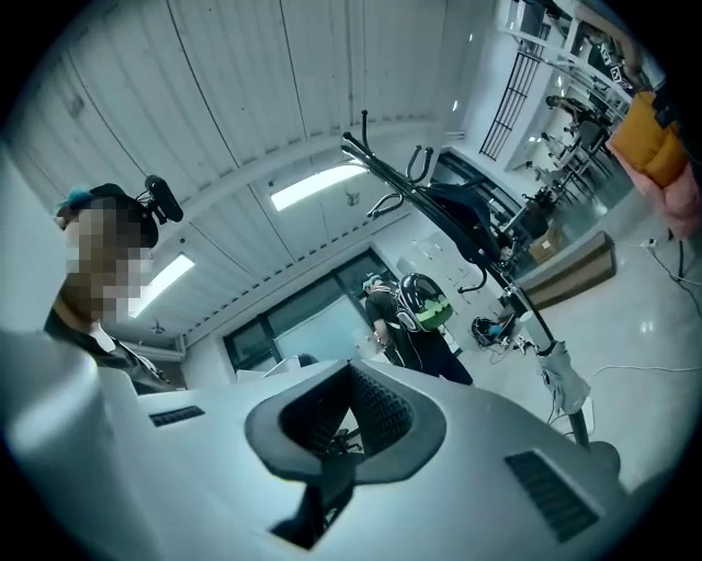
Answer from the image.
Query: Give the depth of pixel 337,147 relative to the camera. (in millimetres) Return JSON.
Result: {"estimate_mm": 1687}
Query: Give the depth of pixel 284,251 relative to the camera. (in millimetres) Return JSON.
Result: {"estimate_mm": 2681}
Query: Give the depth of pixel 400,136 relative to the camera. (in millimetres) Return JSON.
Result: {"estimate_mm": 1945}
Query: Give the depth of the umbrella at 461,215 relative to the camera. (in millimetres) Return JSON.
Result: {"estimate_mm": 399}
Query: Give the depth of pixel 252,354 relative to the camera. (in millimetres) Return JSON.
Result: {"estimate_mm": 2891}
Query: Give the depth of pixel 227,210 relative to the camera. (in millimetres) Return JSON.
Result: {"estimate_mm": 1558}
